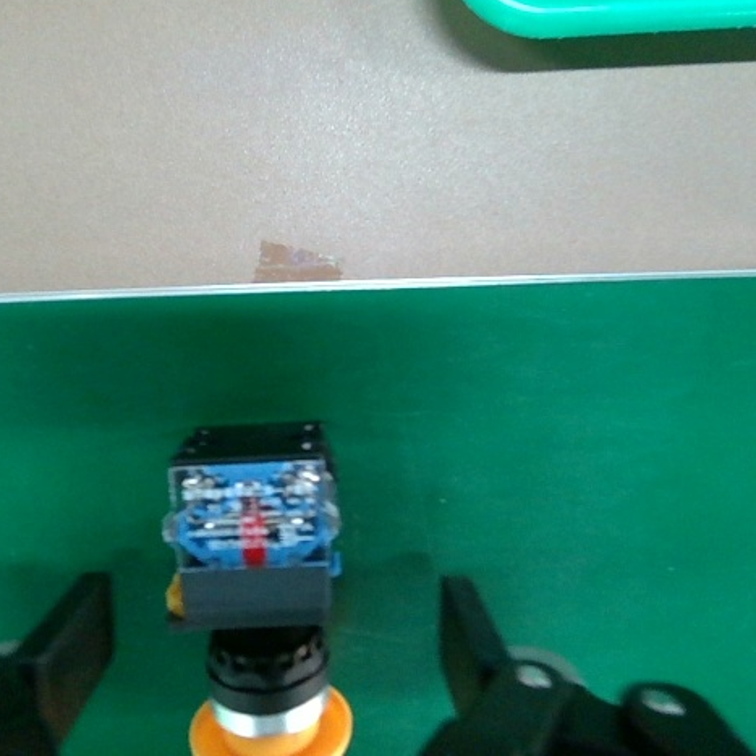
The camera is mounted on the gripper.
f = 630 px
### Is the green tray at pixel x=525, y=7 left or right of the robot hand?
right

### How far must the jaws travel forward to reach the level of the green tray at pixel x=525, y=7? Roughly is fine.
around 0.03 m

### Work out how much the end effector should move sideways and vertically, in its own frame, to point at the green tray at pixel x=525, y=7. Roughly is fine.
0.07 m to the right / 0.16 m up

